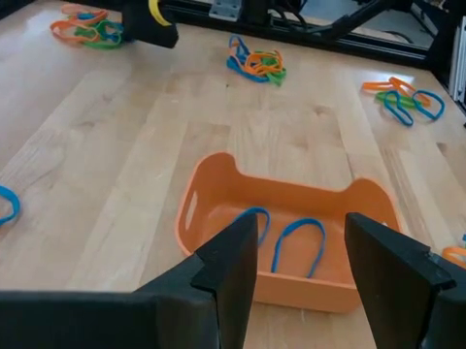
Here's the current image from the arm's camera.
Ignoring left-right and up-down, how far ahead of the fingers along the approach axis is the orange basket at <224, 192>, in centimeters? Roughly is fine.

15

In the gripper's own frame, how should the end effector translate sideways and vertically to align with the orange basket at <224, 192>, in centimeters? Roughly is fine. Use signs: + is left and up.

[5, -5]

